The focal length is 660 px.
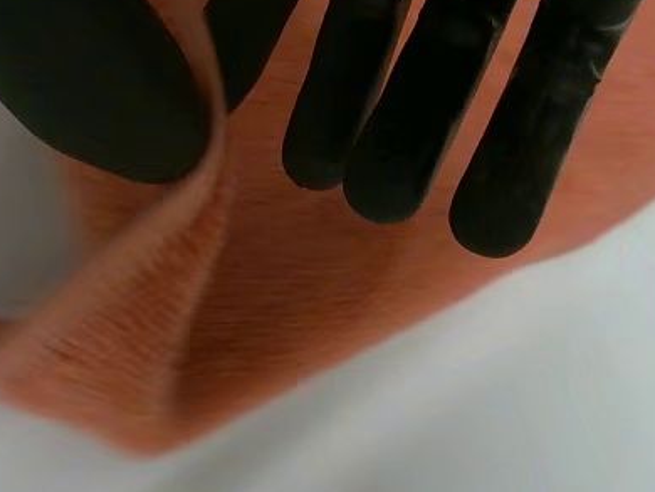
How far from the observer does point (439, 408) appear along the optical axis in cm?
23.6

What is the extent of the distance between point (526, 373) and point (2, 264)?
18.7 centimetres

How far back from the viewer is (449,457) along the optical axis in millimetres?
237

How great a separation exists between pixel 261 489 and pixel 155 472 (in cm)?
3.4

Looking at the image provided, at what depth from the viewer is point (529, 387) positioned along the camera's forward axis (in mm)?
255

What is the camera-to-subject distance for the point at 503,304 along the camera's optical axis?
250 mm

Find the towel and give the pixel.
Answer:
[262, 279]

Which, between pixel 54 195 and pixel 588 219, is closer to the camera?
pixel 54 195

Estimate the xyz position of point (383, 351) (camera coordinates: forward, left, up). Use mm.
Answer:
(227, -19, -36)

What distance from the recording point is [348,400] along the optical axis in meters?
0.220

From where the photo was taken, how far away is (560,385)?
261 mm

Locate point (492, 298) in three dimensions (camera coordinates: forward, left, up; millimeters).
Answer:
(248, -61, -19)

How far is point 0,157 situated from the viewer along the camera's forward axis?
0.175m

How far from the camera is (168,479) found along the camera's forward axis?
19.3 cm

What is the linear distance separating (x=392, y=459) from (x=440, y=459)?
2.0 cm
